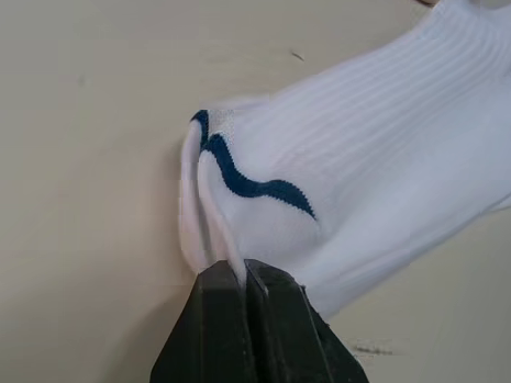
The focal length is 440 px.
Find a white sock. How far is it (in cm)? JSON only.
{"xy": [329, 180], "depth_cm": 13.4}
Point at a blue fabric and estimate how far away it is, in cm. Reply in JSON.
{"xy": [241, 186], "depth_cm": 11.9}
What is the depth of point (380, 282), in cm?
13.3
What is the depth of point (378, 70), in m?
0.175
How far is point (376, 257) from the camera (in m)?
0.132
